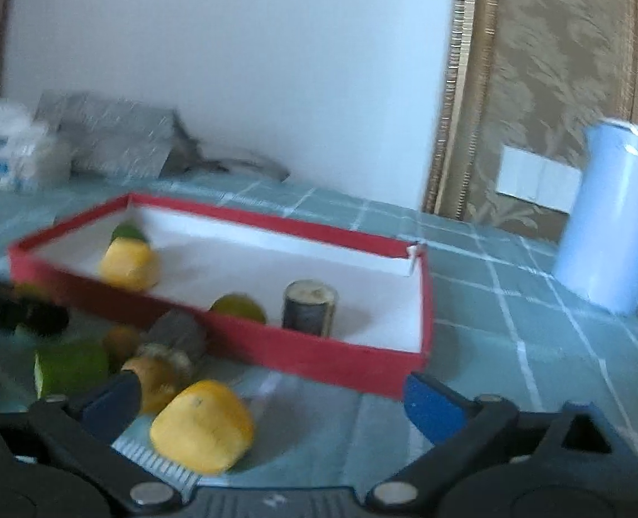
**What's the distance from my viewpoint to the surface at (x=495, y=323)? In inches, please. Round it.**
14 in.

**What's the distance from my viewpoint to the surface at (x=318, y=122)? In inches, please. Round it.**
33 in.

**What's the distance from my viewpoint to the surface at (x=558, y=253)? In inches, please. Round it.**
20 in.

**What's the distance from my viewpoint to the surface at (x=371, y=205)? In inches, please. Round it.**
27 in.

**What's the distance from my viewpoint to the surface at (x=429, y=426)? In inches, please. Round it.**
4 in.

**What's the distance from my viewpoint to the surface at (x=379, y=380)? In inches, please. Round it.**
9 in.

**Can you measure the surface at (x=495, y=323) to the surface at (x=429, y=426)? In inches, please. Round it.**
11 in.

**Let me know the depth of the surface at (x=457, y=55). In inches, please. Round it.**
26 in.

